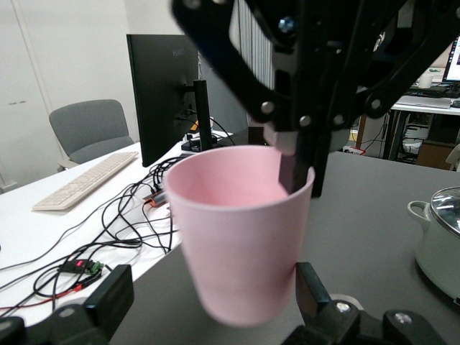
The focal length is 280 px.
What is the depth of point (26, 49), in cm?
182.0
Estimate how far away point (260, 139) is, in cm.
114.8
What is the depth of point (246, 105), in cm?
13.4
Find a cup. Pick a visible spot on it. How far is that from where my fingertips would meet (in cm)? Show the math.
Where the fingertips would meet: pixel (214, 280), depth ≈ 16.4 cm
Cup: pixel (241, 245), depth ≈ 12.4 cm
Forward = object depth - fingertip depth = 12.4 - 16.4 = -4.0 cm
Right of the fingertips ≈ 1.4 cm
Down from the fingertips ≈ -3.1 cm
Distance = sqrt(forward^2 + right^2 + down^2) = sqrt((-4.0)^2 + 1.4^2 + (-3.1)^2) = 5.3 cm
